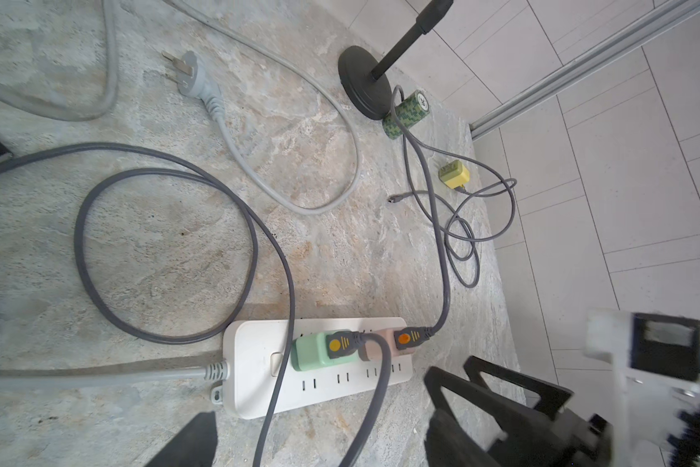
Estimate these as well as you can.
Would you need to slide right to line up with the dark grey angled USB plug at 341,344? Return a boolean.
true
remaining end effector advance to the power strip at 249,345, in millimetres?
113
Determine whether the gripper is lined up with the mint-green cube charger at 308,357 to a tolerance of 40 mm. Return a boolean.
false
